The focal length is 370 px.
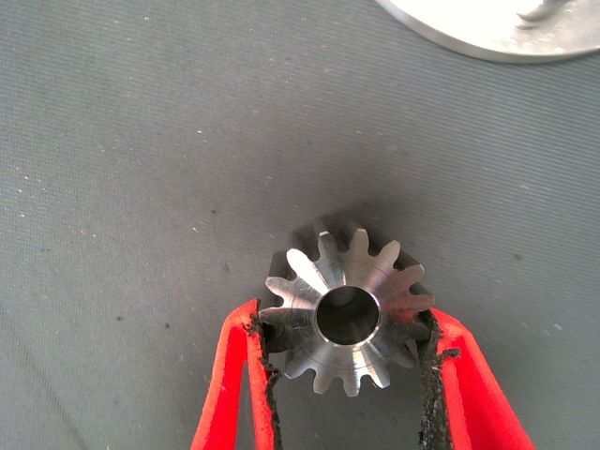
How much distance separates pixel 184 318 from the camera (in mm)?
110

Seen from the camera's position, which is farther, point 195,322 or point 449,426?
point 195,322

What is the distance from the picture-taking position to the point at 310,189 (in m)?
0.107

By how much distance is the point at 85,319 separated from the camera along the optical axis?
4.26 inches

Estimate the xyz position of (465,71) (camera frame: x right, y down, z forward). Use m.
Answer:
(0.046, -0.045, 0.105)

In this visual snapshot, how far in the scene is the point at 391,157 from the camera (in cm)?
10.7

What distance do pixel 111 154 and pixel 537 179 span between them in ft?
0.415

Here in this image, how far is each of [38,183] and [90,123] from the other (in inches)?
0.90

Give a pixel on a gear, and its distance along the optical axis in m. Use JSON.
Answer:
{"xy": [346, 314], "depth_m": 0.087}

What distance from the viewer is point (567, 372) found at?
0.394 feet

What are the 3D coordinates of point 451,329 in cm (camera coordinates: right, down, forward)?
(3.2, 2.2, 8.0)

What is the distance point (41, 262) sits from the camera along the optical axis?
0.105 metres

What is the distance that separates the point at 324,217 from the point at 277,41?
0.051m

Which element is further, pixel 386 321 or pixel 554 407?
pixel 554 407

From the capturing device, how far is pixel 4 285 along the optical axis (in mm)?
105

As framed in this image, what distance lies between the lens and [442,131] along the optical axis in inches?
4.21

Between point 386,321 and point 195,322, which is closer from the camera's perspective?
point 386,321

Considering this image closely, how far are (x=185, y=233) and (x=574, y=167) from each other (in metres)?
0.119
